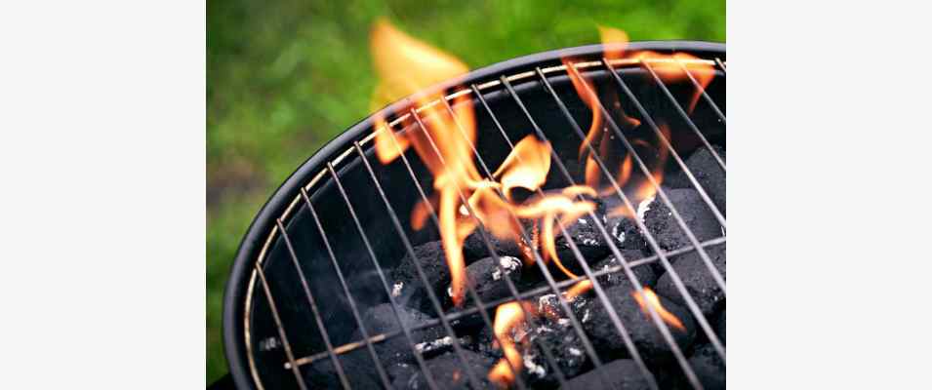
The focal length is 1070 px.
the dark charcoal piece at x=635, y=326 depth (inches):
21.4
